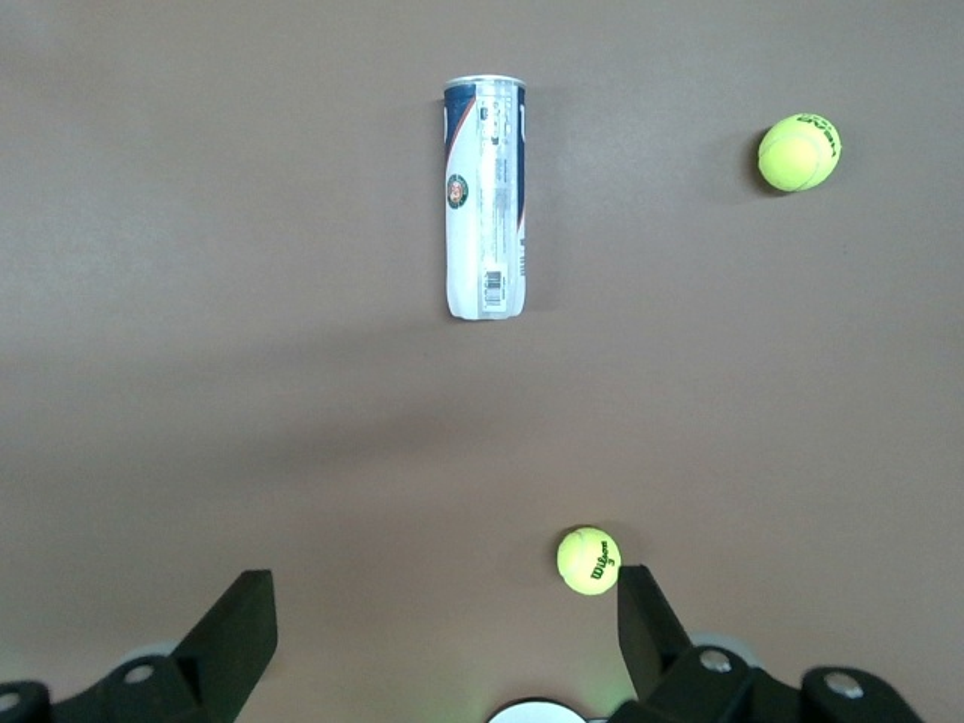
Operator: Which vertical edge of the frame is the closest one to the tennis ball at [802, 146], right or left?
Robot: right
Operator: Which image half, left or right, should the arm drop a lid in so it is on the other side from the tennis ball?
Robot: left
